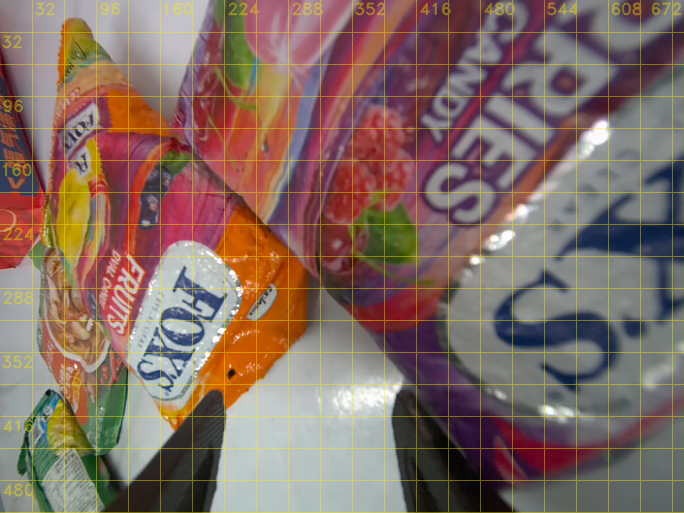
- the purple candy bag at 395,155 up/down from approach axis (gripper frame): 0.077m up
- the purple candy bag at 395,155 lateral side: right
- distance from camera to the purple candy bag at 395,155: 0.054m
